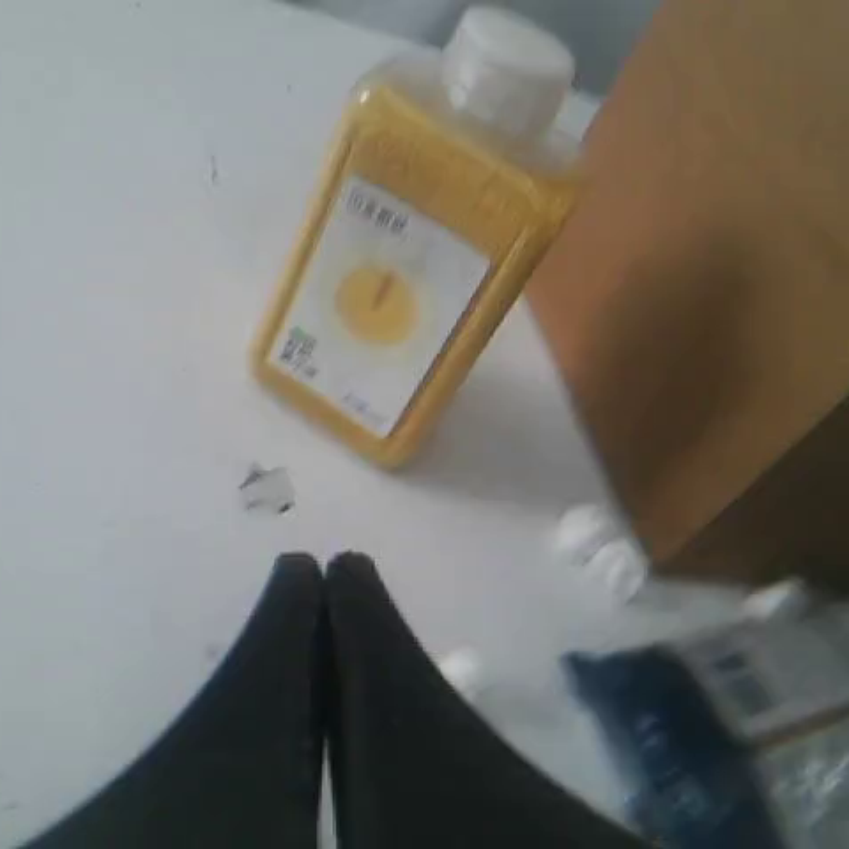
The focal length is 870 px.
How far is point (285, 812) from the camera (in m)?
0.063
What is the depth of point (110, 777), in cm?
23.0
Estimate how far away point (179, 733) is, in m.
0.075
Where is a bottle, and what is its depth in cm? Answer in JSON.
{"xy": [448, 184], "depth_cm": 27.4}
